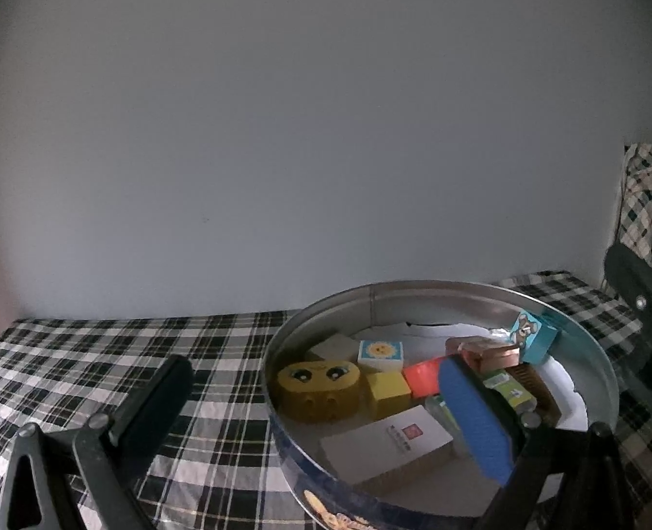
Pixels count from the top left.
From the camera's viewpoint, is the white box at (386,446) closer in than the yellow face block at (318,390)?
Yes
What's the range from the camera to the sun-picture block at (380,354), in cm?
23.7 centimeters, roughly.
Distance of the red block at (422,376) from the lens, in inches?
It's about 7.7 inches away.
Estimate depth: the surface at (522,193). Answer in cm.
Estimated at 39.9 centimeters.
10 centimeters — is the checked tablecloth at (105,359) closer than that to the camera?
No
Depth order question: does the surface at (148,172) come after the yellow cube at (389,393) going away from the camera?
Yes
